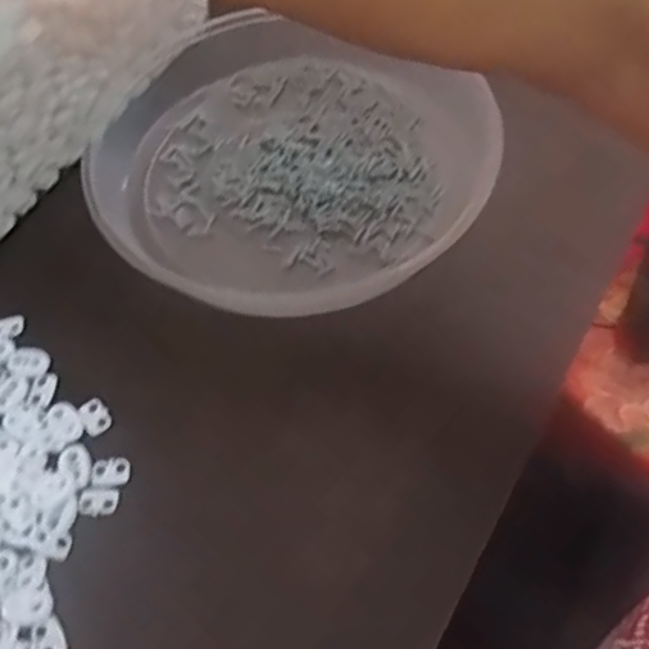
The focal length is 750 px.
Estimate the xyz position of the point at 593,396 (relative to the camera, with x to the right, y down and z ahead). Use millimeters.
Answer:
(257, 69, 720)

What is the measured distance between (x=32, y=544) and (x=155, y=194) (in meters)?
0.216

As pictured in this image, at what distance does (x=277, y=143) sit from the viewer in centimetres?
47.5

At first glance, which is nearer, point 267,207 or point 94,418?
point 94,418

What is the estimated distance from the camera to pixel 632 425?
0.699m

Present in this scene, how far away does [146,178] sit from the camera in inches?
18.17

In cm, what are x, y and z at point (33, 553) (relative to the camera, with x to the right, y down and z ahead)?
(-13.5, 10.6, 34.0)

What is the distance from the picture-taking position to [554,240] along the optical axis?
0.467 meters

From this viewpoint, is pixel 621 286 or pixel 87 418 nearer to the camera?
pixel 87 418

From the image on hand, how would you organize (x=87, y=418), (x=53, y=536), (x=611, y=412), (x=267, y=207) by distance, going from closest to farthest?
1. (x=53, y=536)
2. (x=87, y=418)
3. (x=267, y=207)
4. (x=611, y=412)

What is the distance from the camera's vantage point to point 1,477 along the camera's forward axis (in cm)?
35.2

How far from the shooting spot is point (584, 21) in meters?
0.248

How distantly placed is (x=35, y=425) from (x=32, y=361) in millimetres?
39

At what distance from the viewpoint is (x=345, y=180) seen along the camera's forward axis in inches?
17.68

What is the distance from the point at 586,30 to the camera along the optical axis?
249 millimetres

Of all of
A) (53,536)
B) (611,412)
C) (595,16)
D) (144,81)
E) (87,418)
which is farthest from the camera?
(611,412)

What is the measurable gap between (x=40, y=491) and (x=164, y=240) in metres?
0.160

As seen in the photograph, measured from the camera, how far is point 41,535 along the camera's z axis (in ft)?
1.123

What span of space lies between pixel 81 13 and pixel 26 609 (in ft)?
1.057

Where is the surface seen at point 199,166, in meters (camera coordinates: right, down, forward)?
(-0.079, -0.100, 0.472)

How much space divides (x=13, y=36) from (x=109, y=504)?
0.811ft

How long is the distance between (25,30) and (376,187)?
21.1cm
